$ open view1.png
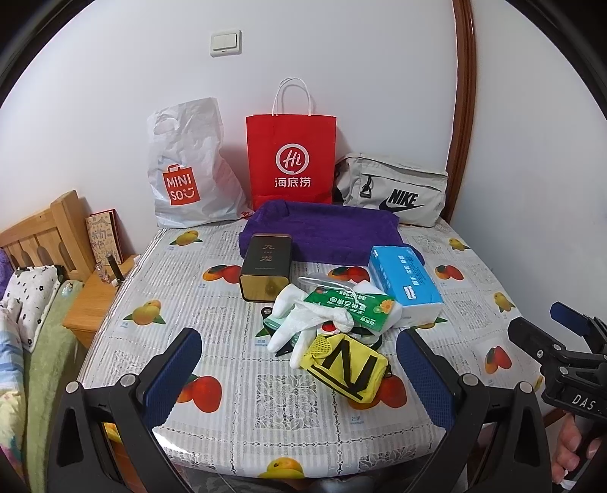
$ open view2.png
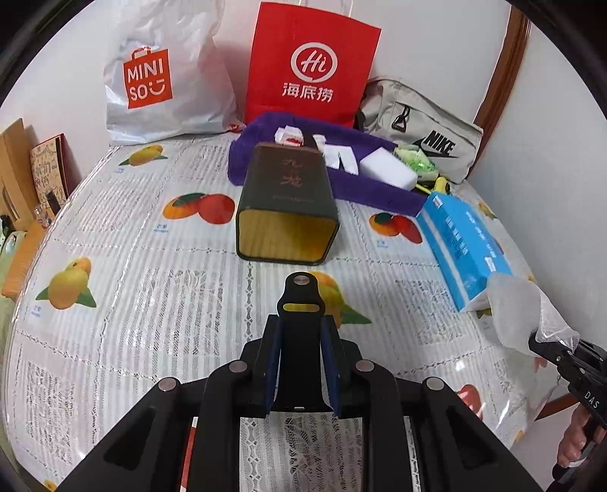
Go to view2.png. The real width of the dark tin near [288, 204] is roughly 75 millimeters.
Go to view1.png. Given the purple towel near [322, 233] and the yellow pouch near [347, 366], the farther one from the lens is the purple towel.
